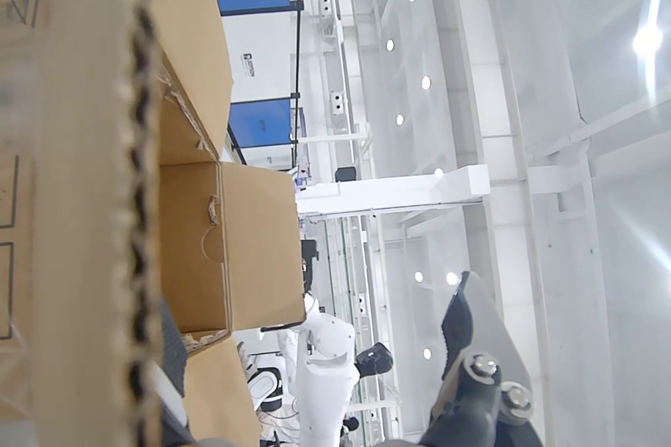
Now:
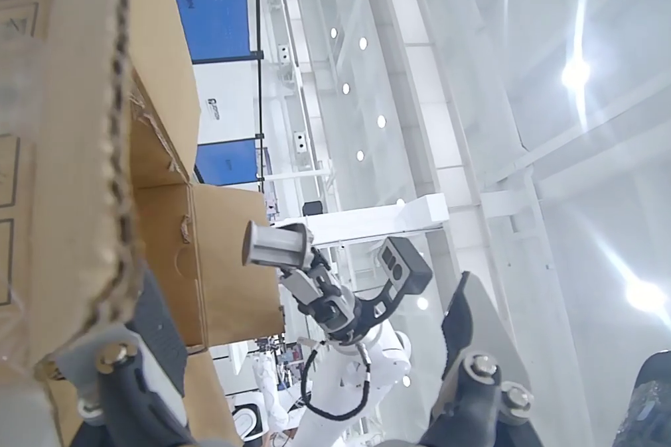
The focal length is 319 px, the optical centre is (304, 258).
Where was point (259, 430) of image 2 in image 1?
[280, 392]
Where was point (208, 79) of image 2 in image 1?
[242, 32]
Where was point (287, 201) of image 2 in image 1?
[320, 166]
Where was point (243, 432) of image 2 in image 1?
[263, 393]
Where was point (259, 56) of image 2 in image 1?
[298, 7]
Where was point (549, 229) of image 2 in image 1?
[600, 211]
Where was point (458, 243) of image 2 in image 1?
[497, 219]
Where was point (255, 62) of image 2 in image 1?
[295, 14]
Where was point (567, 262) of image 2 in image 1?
[615, 248]
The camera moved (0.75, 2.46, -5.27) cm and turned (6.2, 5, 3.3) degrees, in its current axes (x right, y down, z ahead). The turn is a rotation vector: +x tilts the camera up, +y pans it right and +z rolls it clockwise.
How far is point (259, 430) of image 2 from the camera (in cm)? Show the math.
Match in image 1: (280, 392)
Lens distortion: small
Without the rotation = (280, 392) rotated by (-6.2, -5, -3.3) degrees = (259, 438)
Disparity in y = 438 − 430 = 8 px, too small to triangulate
Estimated depth ≈ 197.4 cm
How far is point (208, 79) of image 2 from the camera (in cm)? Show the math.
Match in image 1: (242, 32)
Lens distortion: too large to triangulate
Estimated depth ≈ 298.9 cm
